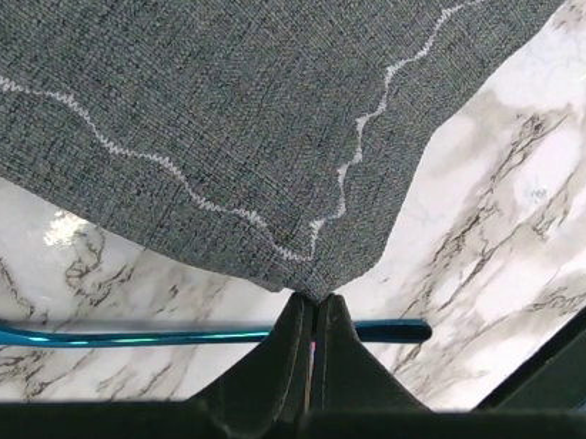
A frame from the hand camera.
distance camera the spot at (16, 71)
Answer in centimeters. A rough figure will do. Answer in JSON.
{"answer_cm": 13}
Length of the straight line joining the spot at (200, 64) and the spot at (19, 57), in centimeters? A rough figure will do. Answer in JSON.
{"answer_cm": 4}
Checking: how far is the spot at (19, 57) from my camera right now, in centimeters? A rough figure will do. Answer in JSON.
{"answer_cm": 13}
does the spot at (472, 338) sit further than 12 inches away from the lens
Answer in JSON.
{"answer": false}
